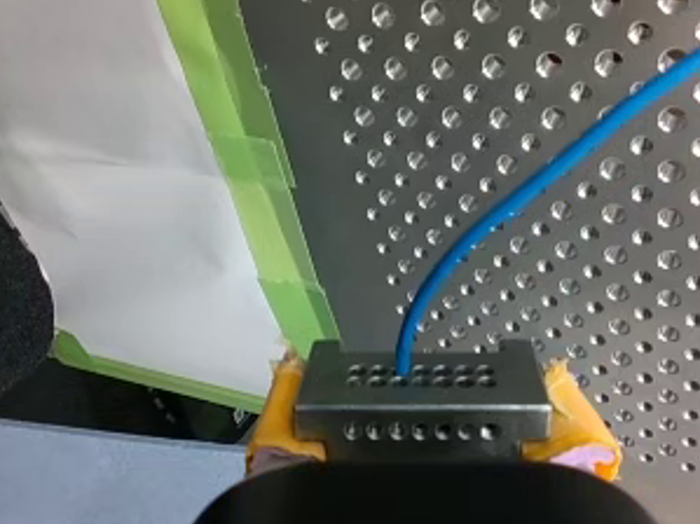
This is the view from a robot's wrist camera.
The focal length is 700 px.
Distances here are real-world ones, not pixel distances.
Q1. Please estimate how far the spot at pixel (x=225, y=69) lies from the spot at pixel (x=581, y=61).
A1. approx. 15.5 cm

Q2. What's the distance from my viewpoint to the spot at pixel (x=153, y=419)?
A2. approx. 99.7 cm

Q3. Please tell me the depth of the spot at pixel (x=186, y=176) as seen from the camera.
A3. approx. 38.1 cm

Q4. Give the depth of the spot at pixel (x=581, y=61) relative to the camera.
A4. approx. 23.3 cm

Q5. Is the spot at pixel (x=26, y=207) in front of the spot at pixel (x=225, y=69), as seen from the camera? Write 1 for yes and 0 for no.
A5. 0

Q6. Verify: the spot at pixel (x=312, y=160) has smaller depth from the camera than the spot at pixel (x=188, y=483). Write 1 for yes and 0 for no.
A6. 1

